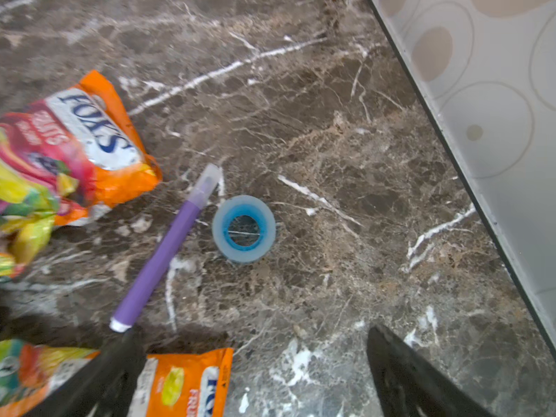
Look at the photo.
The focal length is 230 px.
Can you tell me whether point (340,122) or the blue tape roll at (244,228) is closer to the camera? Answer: the blue tape roll at (244,228)
